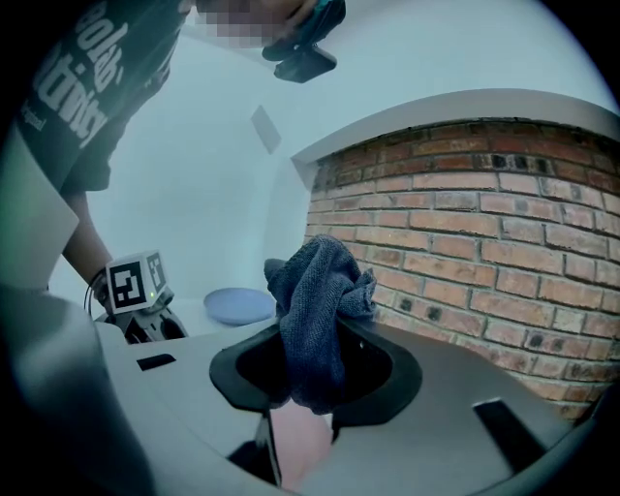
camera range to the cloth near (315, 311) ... 8 cm
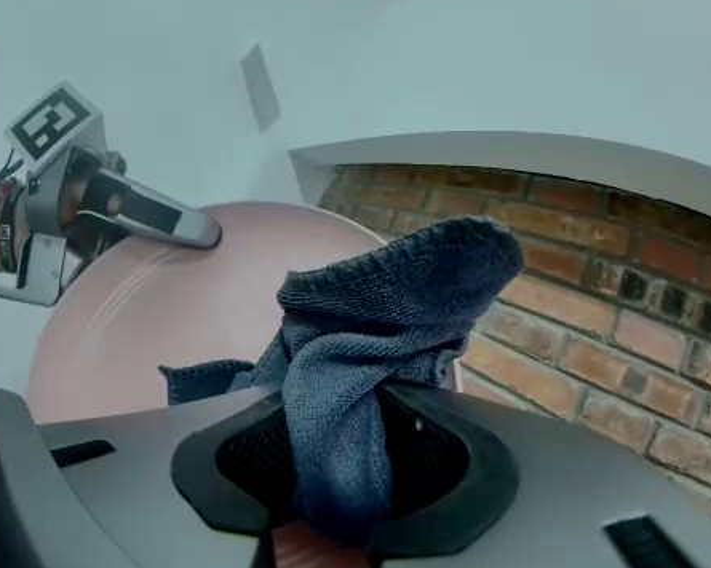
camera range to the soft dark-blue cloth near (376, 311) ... 9 cm
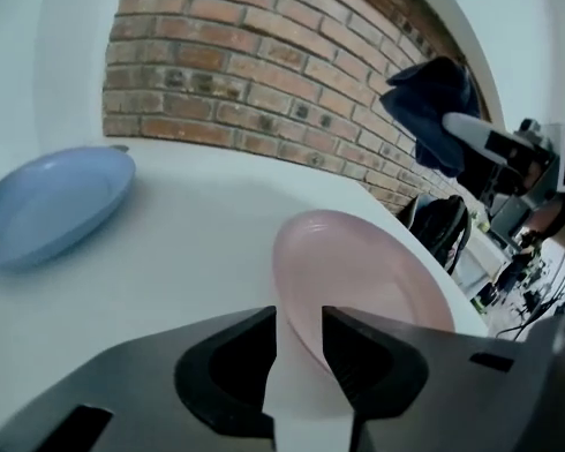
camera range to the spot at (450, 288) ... 29 cm
